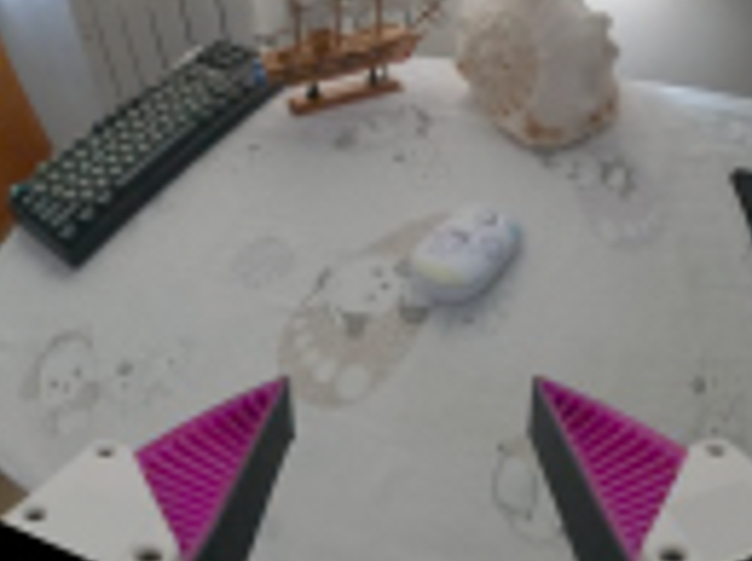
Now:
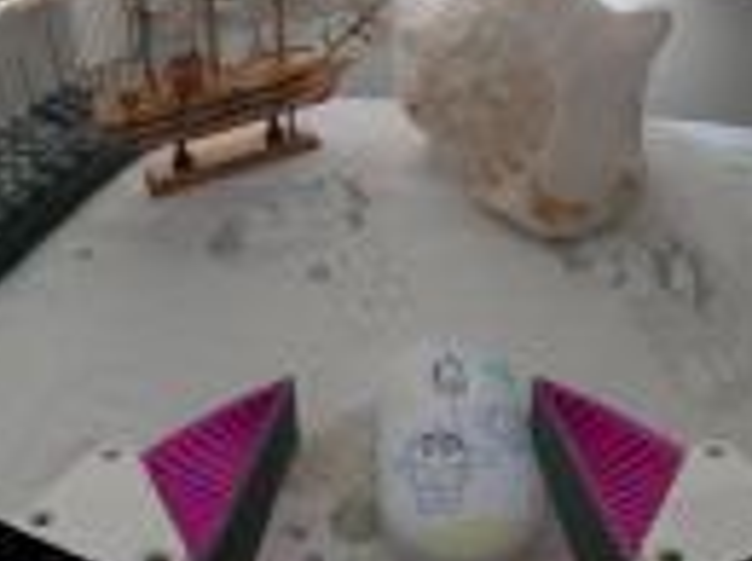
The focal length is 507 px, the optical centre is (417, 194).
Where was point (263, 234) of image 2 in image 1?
[366, 137]
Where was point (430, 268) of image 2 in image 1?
[462, 160]
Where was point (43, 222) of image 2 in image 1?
[220, 128]
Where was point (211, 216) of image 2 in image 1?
[334, 128]
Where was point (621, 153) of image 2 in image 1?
[583, 100]
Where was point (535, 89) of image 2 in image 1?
[530, 60]
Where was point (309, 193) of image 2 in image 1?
[394, 116]
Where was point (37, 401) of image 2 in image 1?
[230, 222]
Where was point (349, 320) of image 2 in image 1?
[415, 182]
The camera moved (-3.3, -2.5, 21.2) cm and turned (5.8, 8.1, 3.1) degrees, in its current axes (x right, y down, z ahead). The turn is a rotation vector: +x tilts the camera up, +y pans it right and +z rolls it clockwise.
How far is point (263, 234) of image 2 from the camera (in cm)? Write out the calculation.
In image 1: (366, 137)
Lens distortion: small
Without the rotation = (366, 137) rotated by (-5.8, -8.1, -3.1) degrees = (291, 193)
Disparity in y = 193 - 234 = -41 px
Pixels from centre = 193 - 194 = -1 px
Depth = (focal length * move down - pixels from centre * move ahead) / disparity = (507 * (-2.5) - (-1) * 21.2) / (-41) = (-1267.5 - (-21.2)) / (-41) = -1246.3 / (-41) = 30.4 cm
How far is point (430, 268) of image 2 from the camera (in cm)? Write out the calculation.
In image 1: (462, 160)
Lens distortion: small
Without the rotation = (462, 160) rotated by (-5.8, -8.1, -3.1) degrees = (390, 211)
Disparity in y = 211 - 268 = -57 px
Pixels from centre = 211 - 194 = 17 px
Depth = (focal length * move down - pixels from centre * move ahead) / disparity = (507 * (-2.5) - 17 * 21.2) / (-57) = (-1267.5 - 360.4) / (-57) = -1627.9 / (-57) = 28.6 cm
